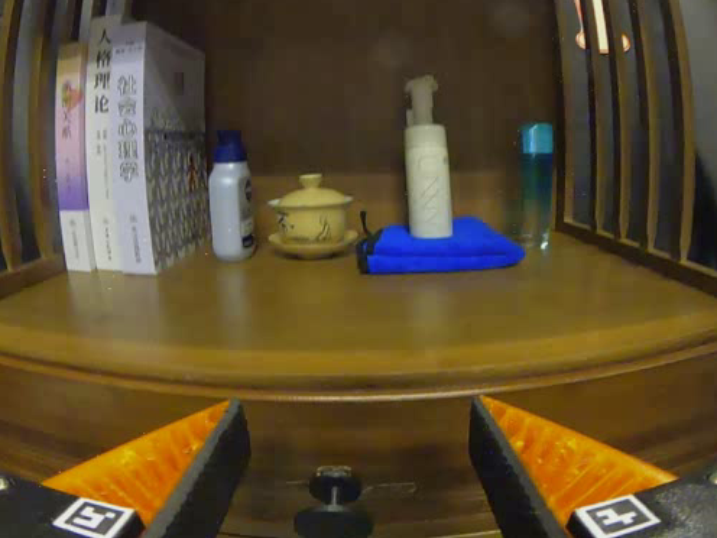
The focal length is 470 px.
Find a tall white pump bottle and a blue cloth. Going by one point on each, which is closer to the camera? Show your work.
Tall white pump bottle: at (424, 139), depth ≈ 47.0 cm
Blue cloth: at (476, 250), depth ≈ 39.9 cm
Depths: 39.9 < 47.0
Closer to the camera: blue cloth
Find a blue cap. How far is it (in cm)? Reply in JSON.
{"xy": [539, 139], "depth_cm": 45.8}
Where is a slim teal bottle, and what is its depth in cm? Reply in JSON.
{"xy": [534, 221], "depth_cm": 47.9}
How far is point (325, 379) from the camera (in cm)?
21.7
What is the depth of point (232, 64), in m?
0.531
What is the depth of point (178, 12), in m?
0.517
